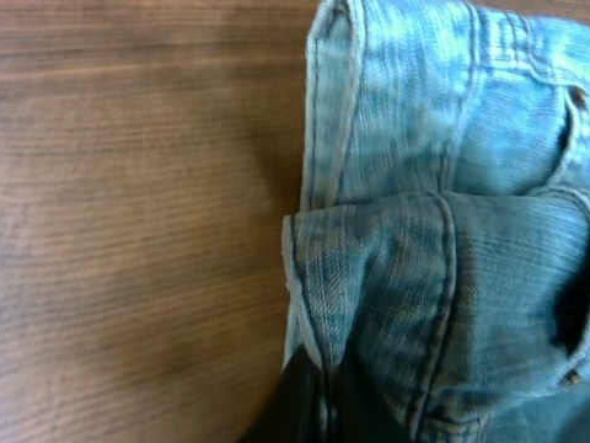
Query: What depth would a depth sensor at the camera report for point [432, 337]? Answer in inches.
Result: 4.3
Query: Say how far point [153, 58] is from point [432, 337]. Answer in inches.
Result: 4.0
Query: For my depth test, please say which of point [153, 58] and point [448, 119] is the farther object.
Result: point [448, 119]
Query: Please tell me the depth of point [151, 23] as seen from the camera. Answer in inches.
Result: 3.8
Query: What's the distance from my viewpoint to point [272, 149]? Answer in inches.
Result: 4.4
